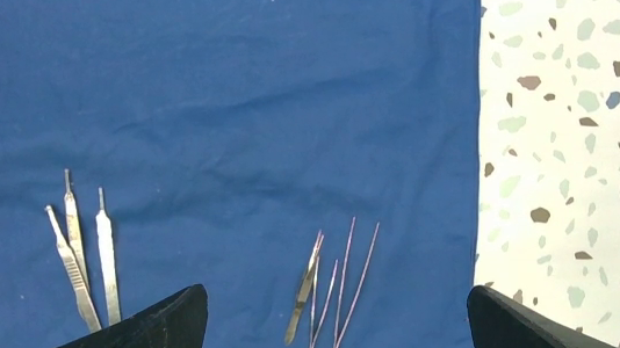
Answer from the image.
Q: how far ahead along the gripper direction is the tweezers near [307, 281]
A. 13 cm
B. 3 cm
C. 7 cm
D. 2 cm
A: A. 13 cm
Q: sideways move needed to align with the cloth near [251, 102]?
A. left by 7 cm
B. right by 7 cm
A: A. left by 7 cm
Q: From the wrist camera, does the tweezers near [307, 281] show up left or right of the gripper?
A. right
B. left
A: B. left
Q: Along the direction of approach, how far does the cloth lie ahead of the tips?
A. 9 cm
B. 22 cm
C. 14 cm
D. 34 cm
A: B. 22 cm
